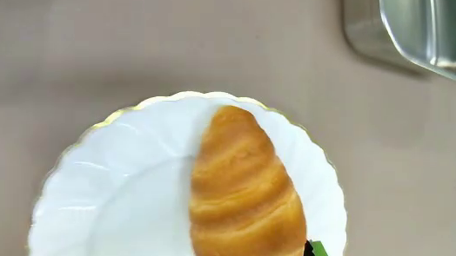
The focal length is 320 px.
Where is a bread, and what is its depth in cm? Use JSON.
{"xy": [246, 208], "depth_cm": 16.1}
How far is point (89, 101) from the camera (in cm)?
17.9
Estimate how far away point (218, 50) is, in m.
0.18
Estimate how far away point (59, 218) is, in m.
0.18
